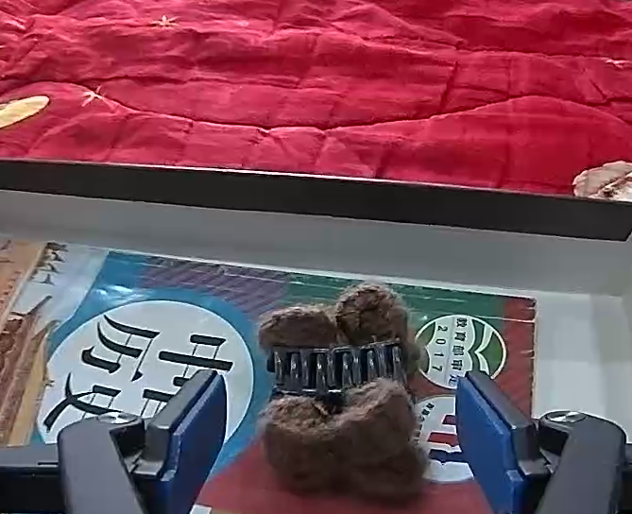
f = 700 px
The camera is separated from pixel (330,6) by forty-five centimetres.
With pixel (373,53) set to zero depth, pixel (201,2) sits at seven centimetres.
The distance between the lens and pixel (293,513) is eighteen centimetres.
From the lens, pixel (191,8) is about forty-five centimetres away.
Checking pixel (203,197) against pixel (435,420), the farther from the camera turns out to be pixel (203,197).
distance from pixel (203,197) to pixel (201,2) is roughly twenty-six centimetres
From pixel (191,8) to pixel (330,6) it is nine centimetres.
